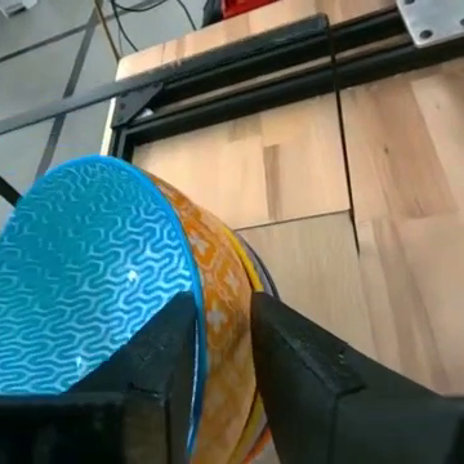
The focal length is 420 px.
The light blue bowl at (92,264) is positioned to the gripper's left.
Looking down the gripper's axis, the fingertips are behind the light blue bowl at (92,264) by 61 millimetres.
